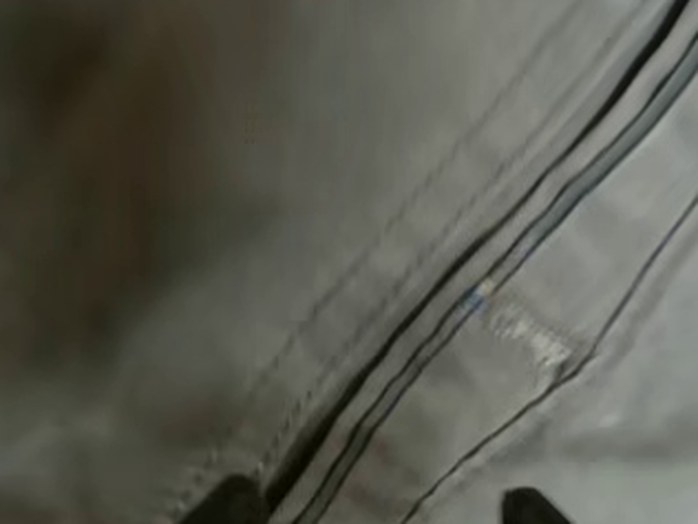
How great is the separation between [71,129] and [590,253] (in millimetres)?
86

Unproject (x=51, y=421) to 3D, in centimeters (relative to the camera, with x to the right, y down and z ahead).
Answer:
(-4.9, 2.6, 12.0)

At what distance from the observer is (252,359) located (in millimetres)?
121

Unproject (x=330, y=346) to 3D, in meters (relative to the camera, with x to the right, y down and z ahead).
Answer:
(-0.003, 0.014, 0.122)

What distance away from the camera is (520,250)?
4.74 inches

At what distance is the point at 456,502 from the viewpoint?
13.4cm

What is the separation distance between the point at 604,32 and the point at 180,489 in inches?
4.10

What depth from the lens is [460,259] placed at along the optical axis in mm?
120

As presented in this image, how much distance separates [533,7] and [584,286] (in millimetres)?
48

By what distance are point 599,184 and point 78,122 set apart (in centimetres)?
8.3

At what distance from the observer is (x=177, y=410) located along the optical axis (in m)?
0.122

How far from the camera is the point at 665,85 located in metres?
0.115

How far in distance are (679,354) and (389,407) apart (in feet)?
0.179

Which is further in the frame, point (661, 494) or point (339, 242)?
point (661, 494)

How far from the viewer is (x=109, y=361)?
118mm

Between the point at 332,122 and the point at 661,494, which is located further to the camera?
the point at 661,494

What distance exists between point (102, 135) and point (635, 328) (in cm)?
9.5

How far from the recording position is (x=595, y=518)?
0.139 meters

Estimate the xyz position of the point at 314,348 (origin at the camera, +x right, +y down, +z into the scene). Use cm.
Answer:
(-0.6, 1.4, 12.2)

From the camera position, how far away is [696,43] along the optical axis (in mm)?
113
